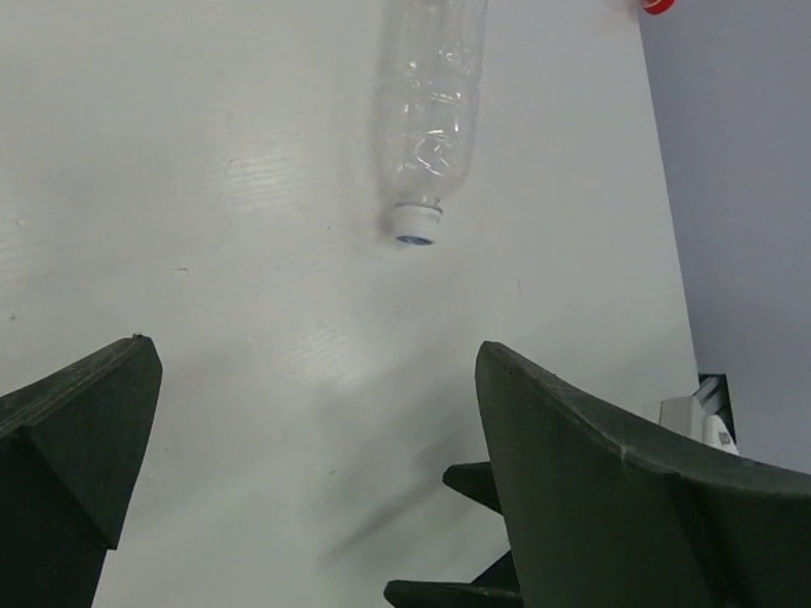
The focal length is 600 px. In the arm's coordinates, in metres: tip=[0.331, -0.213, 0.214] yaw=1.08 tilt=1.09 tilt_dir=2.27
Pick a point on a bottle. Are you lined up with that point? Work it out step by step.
Bottle: at (433, 108)
Going straight down, the gripper lands at: (101, 339)
Gap right in the picture ≈ 0.198 m
Gap up in the picture ≈ 0.156 m
Picture right, in the arm's axes = (cos(yaw), sin(yaw)) = (cos(1.08), sin(1.08)) = (0.471, 0.882)
Picture up, in the arm's axes = (-sin(yaw), cos(yaw)) = (-0.882, 0.471)
Move = gap right × picture right + gap up × picture up = 0.198 × (0.471, 0.882) + 0.156 × (-0.882, 0.471) = (-0.044, 0.248) m
Target = tip + move = (0.331, -0.213) + (-0.044, 0.248) = (0.287, 0.035) m
Length of the move = √((-0.044)² + 0.248²) = 0.252 m
Lined up (within 0.02 m)? 0.252 ≥ 0.02, so no
